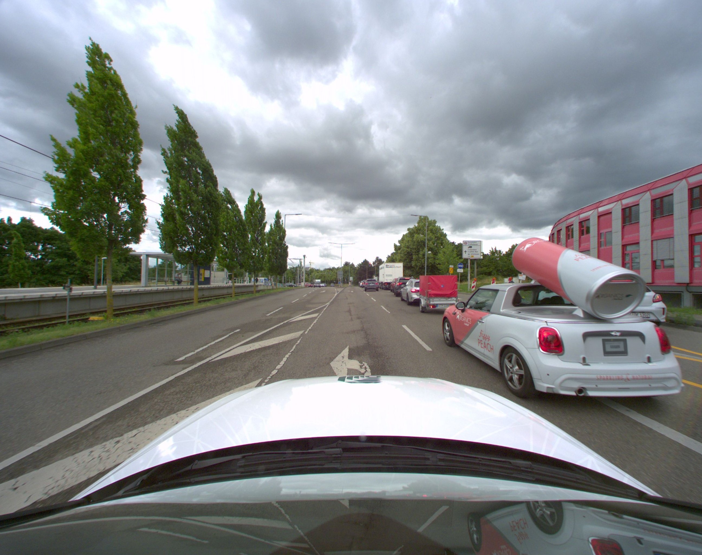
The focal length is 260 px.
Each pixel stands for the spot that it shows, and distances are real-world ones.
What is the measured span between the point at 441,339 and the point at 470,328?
1867 mm

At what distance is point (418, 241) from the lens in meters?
43.8

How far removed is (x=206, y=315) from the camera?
11.1 meters

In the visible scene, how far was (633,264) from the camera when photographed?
64.5 feet

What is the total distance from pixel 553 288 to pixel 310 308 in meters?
11.1

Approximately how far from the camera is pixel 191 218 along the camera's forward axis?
1416cm

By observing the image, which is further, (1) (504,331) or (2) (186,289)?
(2) (186,289)

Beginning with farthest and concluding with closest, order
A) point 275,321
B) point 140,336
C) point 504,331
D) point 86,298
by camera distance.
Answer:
1. point 86,298
2. point 275,321
3. point 140,336
4. point 504,331

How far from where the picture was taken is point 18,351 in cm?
538

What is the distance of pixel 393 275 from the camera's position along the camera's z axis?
116ft

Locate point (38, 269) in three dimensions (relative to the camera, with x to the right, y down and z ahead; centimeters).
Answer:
(-4057, -78, 3360)

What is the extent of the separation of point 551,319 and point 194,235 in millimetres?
16544

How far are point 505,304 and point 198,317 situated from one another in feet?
36.0

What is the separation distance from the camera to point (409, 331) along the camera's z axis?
23.9ft

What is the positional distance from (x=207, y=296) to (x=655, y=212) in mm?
35764

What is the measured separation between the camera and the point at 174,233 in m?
13.5

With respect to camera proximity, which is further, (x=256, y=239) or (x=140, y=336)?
(x=256, y=239)

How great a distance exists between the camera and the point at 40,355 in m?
5.40

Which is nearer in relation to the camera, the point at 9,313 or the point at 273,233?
the point at 9,313

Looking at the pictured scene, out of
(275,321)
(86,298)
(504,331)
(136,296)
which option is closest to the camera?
(504,331)

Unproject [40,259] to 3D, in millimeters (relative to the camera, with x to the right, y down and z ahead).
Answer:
(-45912, -2330, 38256)

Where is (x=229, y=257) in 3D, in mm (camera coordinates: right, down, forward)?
(-9399, -1389, 19573)

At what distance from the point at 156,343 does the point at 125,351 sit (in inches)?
25.5
